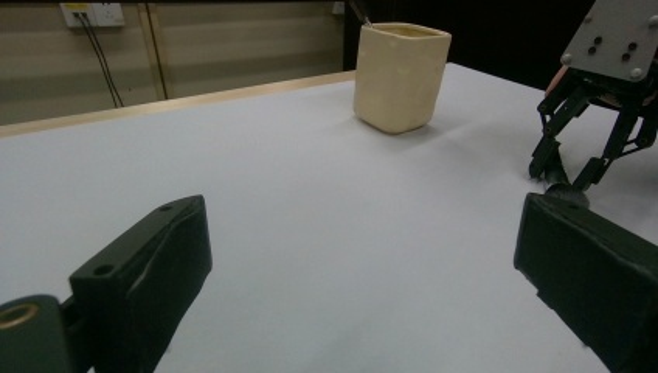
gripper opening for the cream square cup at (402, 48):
4 in
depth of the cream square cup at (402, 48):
13 in
